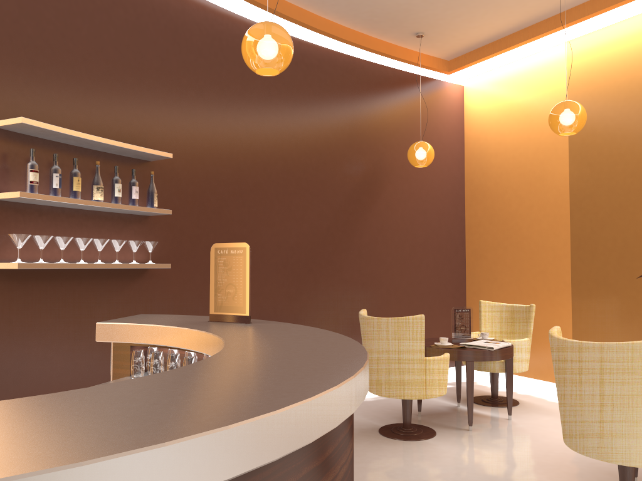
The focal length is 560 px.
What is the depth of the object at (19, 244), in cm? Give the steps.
Opposite edges: (20, 234), (20, 262)
True size ~ 17.7 cm
Apparent size = 262 - 234 = 28 px
Distance from the camera = focal length * true size / apparent size = 560 * 17.7 / 28 = 354.0 cm
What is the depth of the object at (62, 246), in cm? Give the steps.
Opposite edges: (63, 236), (63, 263)
True size ~ 17.9 cm
Apparent size = 263 - 236 = 27 px
Distance from the camera = focal length * true size / apparent size = 560 * 17.9 / 27 = 371.3 cm
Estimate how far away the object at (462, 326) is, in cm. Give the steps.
Opposite edges: (461, 308), (461, 341)
True size ~ 31.3 cm
Apparent size = 341 - 308 = 33 px
Distance from the camera = focal length * true size / apparent size = 560 * 31.3 / 33 = 531.2 cm
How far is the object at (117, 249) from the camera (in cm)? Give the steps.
Opposite edges: (118, 239), (118, 264)
True size ~ 18.0 cm
Apparent size = 264 - 239 = 25 px
Distance from the camera = focal length * true size / apparent size = 560 * 18.0 / 25 = 403.2 cm
